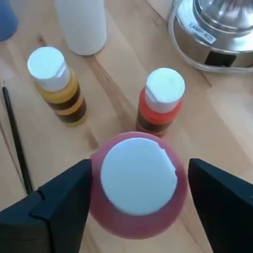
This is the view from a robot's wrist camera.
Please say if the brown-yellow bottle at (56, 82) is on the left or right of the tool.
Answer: Left.
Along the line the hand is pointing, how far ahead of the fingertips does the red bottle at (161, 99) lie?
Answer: 6.2 cm.
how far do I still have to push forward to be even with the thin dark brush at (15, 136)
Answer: 14.1 cm.
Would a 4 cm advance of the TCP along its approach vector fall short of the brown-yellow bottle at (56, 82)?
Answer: Yes.
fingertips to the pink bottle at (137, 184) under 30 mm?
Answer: Yes.
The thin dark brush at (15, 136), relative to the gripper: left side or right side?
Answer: Left.
